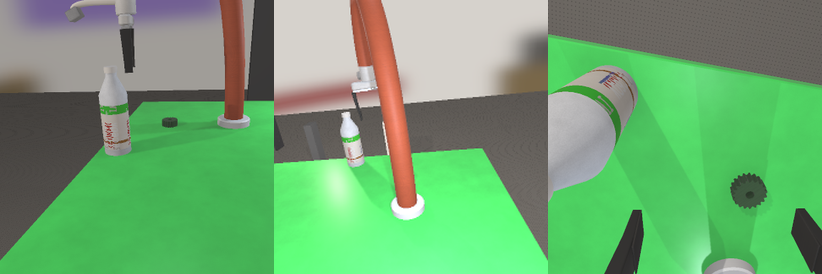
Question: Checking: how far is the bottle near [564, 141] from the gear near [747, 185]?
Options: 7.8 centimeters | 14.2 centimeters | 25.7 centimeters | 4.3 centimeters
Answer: 25.7 centimeters

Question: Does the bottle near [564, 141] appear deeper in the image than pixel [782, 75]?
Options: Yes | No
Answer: No

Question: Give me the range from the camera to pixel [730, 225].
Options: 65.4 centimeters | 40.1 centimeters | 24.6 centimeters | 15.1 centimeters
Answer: 40.1 centimeters

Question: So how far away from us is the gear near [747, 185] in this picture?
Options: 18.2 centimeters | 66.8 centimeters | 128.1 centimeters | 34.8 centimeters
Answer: 34.8 centimeters

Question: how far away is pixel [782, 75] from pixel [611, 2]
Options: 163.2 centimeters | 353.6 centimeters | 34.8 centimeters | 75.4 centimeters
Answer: 75.4 centimeters

